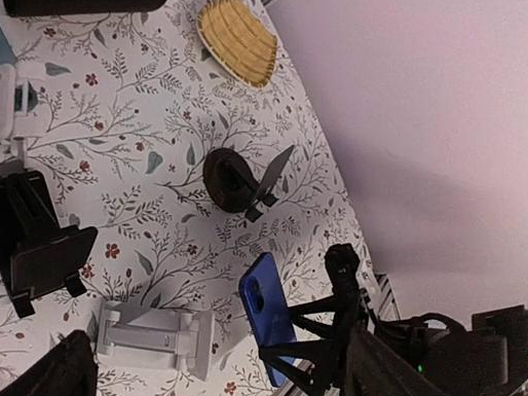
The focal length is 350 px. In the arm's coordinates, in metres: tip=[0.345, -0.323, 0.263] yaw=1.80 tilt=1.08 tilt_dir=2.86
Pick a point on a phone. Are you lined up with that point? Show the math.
Phone: at (260, 287)
Going straight down, the gripper lands at: (30, 321)
Error right in the image ≈ 0.191 m
Error up in the image ≈ 0.047 m
Image right, in the arm's axes = (cos(yaw), sin(yaw)) = (cos(1.80), sin(1.80)) = (-0.227, 0.974)
Image up, in the arm's axes = (-sin(yaw), cos(yaw)) = (-0.974, -0.227)
Move = error right × image right + error up × image up = 0.191 × (-0.227, 0.974) + 0.047 × (-0.974, -0.227) = (-0.089, 0.175) m
New position = tip + move = (0.345, -0.323) + (-0.089, 0.175) = (0.256, -0.148) m
Length of the move = √((-0.089)² + 0.175²) = 0.196 m
Lined up (within 0.02 m)? 0.196 ≥ 0.02, so no
